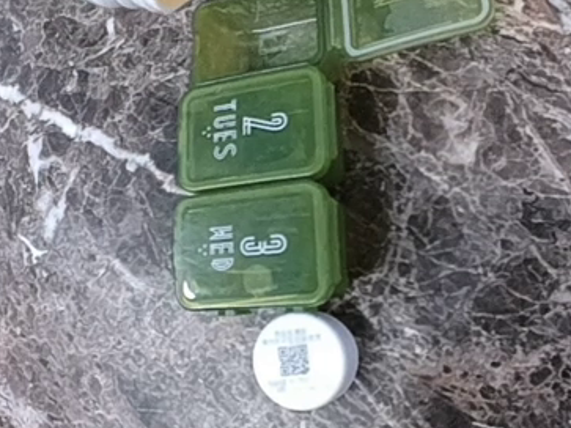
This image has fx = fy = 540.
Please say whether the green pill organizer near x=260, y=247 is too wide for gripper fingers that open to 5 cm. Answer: no
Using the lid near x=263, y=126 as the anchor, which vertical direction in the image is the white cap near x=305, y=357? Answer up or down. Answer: down
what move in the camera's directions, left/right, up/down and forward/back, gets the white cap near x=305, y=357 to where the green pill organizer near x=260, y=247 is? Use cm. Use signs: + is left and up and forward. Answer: 0.9, 2.7, -1.1
